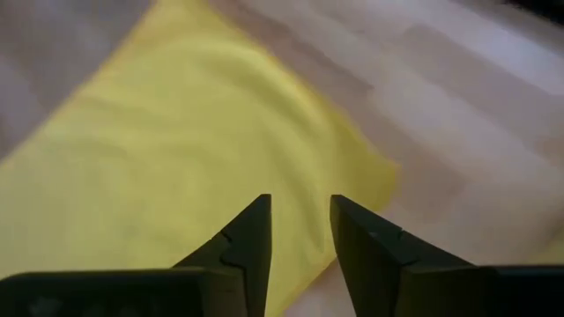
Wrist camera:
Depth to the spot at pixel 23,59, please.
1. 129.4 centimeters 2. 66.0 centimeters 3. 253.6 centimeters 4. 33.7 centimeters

4. 33.7 centimeters

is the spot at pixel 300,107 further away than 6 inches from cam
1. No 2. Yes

2. Yes

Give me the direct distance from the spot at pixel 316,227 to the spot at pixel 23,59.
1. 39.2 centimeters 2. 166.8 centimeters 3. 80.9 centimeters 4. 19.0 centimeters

1. 39.2 centimeters

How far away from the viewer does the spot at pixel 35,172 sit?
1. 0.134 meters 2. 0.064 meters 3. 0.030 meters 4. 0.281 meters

4. 0.281 meters

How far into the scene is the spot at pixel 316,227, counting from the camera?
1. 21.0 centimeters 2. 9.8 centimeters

1. 21.0 centimeters

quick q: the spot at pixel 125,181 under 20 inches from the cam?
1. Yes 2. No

1. Yes

